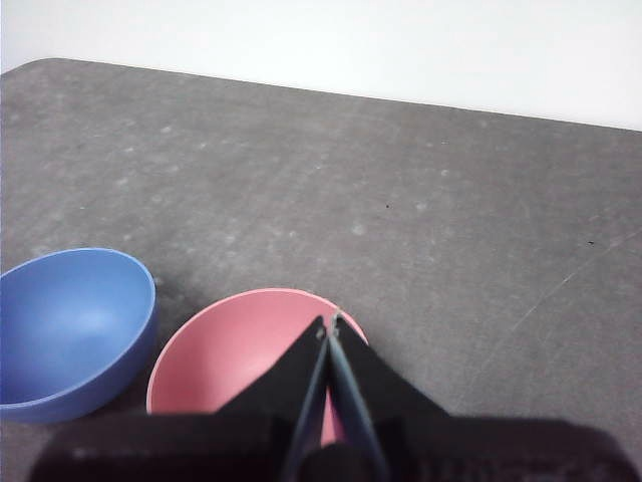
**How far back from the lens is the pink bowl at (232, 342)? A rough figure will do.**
359 millimetres

